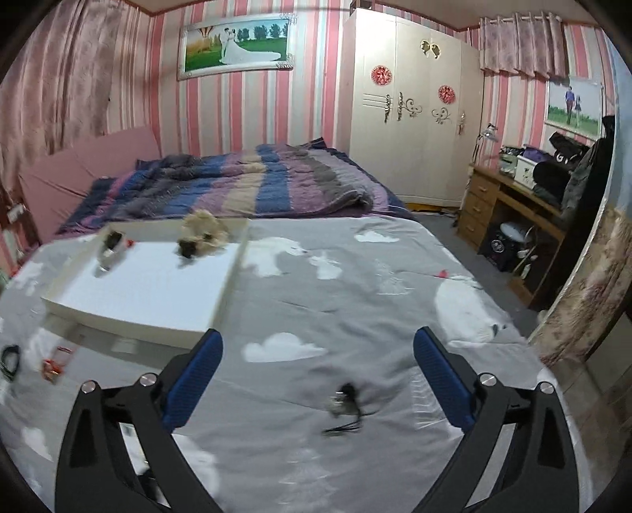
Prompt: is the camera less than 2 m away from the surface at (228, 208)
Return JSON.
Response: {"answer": true}

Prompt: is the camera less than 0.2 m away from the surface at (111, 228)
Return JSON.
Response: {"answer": false}

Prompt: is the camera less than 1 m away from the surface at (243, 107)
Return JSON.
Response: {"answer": false}

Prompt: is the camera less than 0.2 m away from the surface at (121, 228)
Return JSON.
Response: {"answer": false}

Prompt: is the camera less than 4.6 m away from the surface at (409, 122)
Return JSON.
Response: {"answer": true}

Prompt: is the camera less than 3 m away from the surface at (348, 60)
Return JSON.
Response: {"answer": true}

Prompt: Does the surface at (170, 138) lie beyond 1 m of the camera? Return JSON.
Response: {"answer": true}

